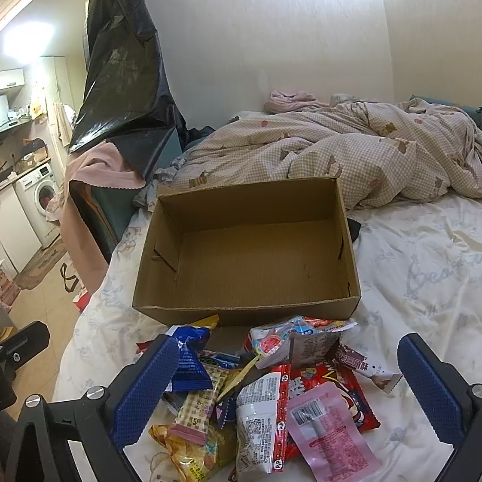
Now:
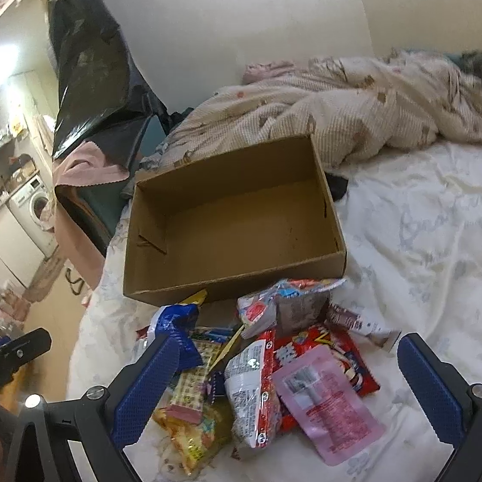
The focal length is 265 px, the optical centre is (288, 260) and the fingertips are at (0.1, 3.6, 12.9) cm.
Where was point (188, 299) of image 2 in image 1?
[199, 321]
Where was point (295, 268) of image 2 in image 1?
[311, 307]
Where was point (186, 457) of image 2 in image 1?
[187, 476]
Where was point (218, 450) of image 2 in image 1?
[215, 472]
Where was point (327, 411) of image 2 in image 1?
[329, 444]
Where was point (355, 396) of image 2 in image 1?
[356, 431]
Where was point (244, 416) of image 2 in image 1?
[259, 443]
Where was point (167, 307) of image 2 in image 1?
[179, 327]
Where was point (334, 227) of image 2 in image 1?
[350, 271]
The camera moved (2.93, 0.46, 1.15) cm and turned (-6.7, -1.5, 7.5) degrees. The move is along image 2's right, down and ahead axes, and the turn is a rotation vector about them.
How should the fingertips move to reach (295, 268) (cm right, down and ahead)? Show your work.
Match in image 1: (311, 307)
Lens distortion: small
Without the rotation = (311, 307) rotated by (6.7, 1.5, -7.5) degrees = (322, 272)
Parallax in x = 322 - 295 = 27 px
Pixels from centre = 322 - 288 = 34 px
Depth = (focal length · move right - pixels from centre · move ahead) / parallax = (265 · 2.93 - 34 · 1.15) / 27 = (776.45 - 39.1) / 27 = 737.35 / 27 = 27.3 cm
Right of the camera = (x - centre x) · depth / focal length = (295 - 288) · 27.3 / 265 = 0.7 cm
Down from the camera = (y - centre y) · depth / focal length = (268 - 260) · 27.3 / 265 = 0.8 cm
From the fingertips = (right, down, depth) - fingertips = (0.7, 0.8, 27.3) - (0.1, 3.6, 12.9) = (0.6, -2.8, 14.4) cm
Is that point where the fingertips would close? no
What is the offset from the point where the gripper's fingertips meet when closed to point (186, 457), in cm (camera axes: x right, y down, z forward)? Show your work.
Match in image 1: (187, 476)
Lens distortion: too large to triangulate
Depth by eye ≈ 16.9 cm
Right of the camera ≈ -8.8 cm
Down from the camera ≈ 17.0 cm
From the fingertips = (right, down, depth) - fingertips = (-8.8, 17.0, 16.9) - (0.1, 3.6, 12.9) = (-8.9, 13.4, 4.0) cm
Is that point where the fingertips would close? no
